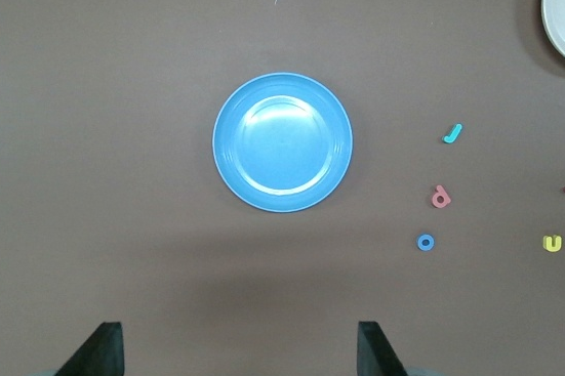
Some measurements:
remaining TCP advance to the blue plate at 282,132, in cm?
~42.8 cm

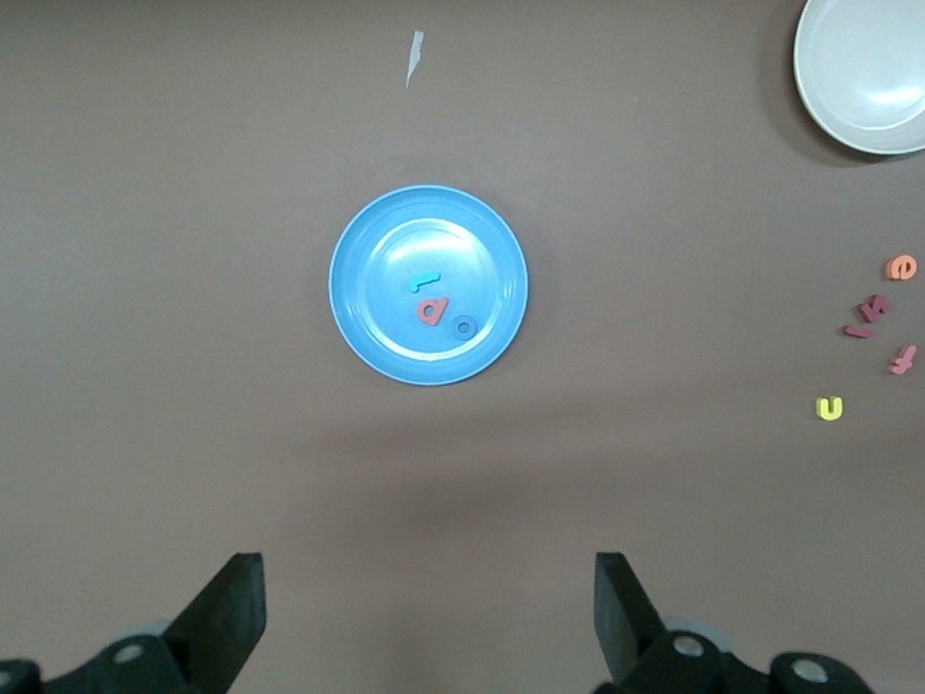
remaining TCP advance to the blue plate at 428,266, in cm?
~42.0 cm

